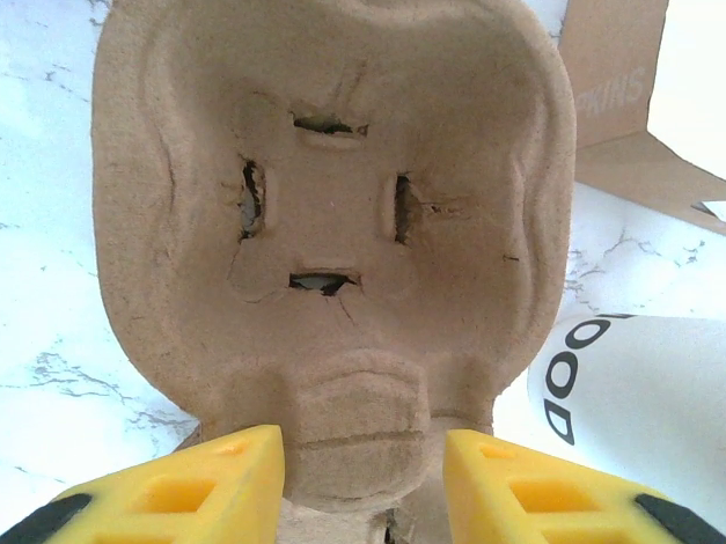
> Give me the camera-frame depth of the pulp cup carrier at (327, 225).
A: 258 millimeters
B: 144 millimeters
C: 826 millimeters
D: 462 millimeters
B
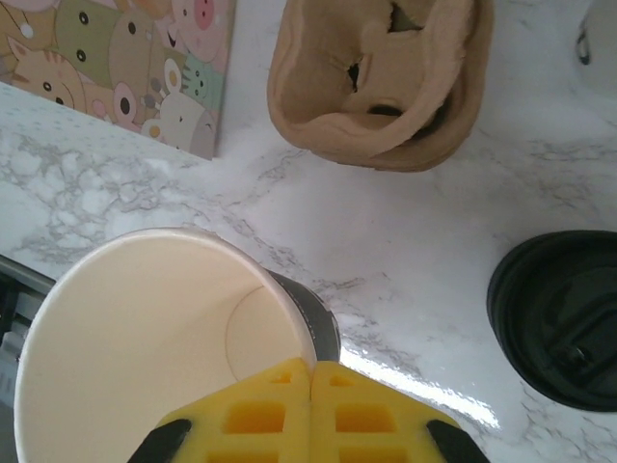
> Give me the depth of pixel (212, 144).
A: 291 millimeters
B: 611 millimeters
A
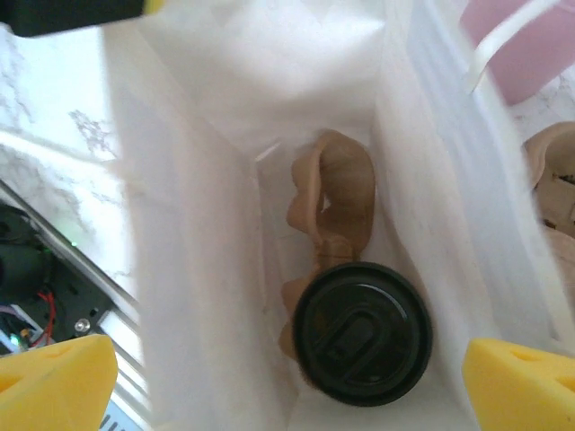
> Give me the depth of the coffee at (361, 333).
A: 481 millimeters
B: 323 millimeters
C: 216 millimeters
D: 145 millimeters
C
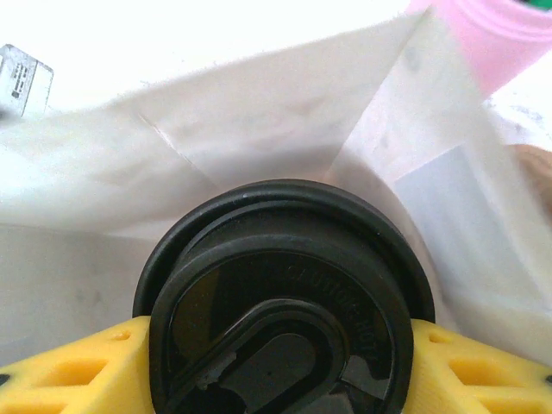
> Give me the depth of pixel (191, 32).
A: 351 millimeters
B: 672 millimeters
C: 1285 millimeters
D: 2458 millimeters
A
